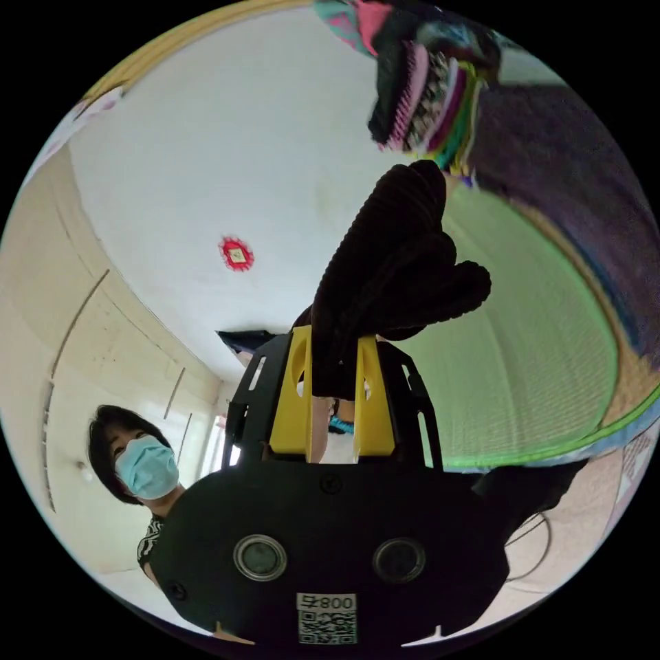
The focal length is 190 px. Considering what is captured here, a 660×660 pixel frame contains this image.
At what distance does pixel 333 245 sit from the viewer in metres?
1.599

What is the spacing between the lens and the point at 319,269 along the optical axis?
5.996 ft
